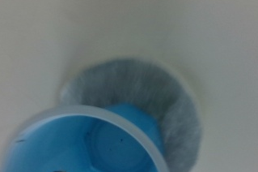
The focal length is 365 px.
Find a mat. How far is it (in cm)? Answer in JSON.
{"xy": [170, 109], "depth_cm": 20.2}
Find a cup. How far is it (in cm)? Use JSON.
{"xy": [87, 168], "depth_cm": 21.7}
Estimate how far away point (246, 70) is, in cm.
19.7
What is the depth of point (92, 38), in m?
0.206
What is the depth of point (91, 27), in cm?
20.4
